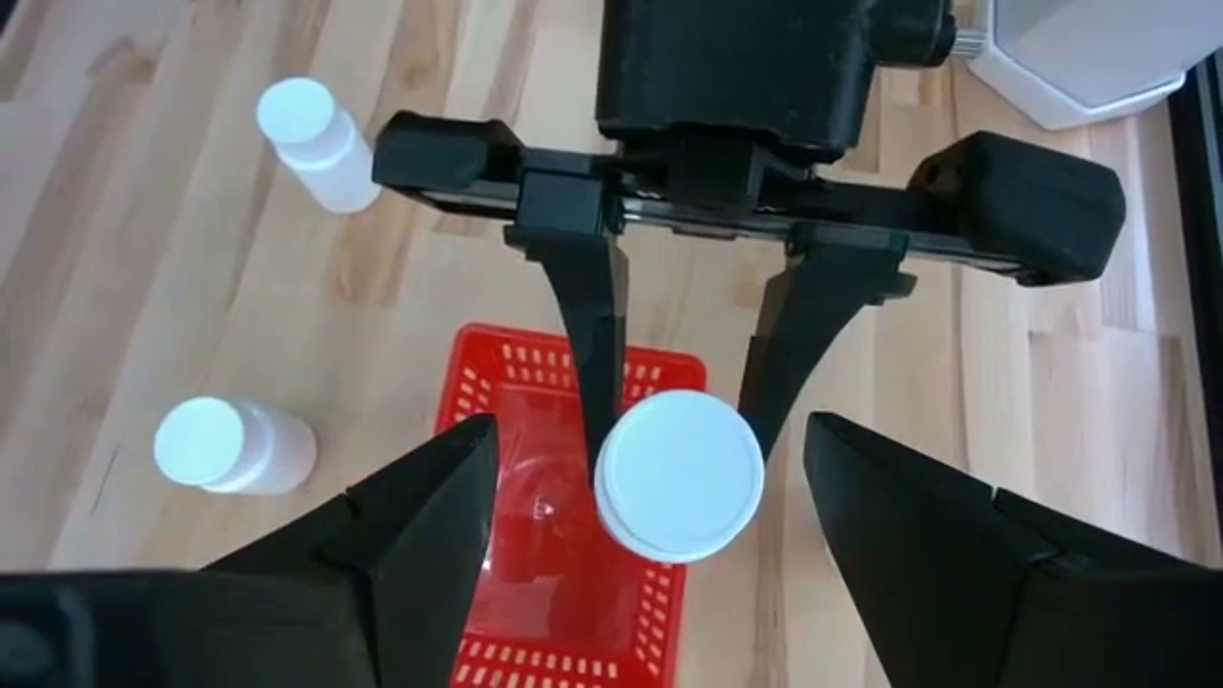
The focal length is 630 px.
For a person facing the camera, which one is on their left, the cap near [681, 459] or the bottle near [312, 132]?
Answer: The cap
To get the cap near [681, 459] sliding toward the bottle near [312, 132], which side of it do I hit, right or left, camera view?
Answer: Right
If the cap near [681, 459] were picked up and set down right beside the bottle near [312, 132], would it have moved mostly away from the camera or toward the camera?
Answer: Away from the camera
